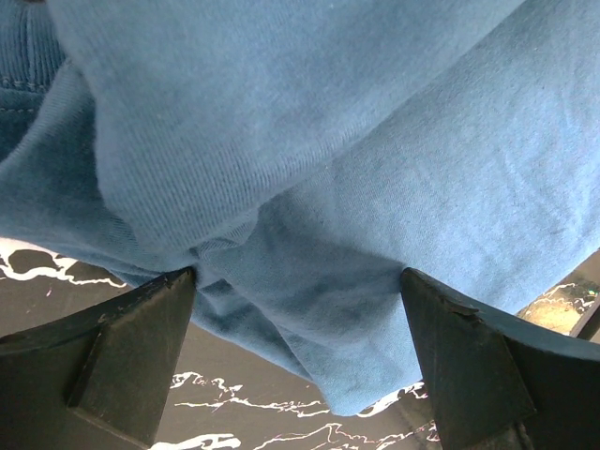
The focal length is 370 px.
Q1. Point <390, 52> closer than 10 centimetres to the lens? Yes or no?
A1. Yes.

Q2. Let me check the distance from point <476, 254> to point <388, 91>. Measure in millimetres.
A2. 108 millimetres.

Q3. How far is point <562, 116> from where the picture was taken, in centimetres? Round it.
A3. 14 centimetres.

